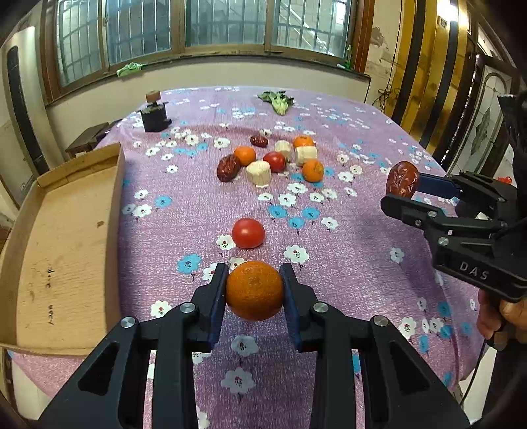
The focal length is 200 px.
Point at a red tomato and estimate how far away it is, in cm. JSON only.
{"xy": [247, 231], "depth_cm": 19.0}
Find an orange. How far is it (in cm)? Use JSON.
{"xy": [253, 288], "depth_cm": 9.6}
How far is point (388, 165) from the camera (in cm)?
33.9
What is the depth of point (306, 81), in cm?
114.8
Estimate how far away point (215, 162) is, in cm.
30.6
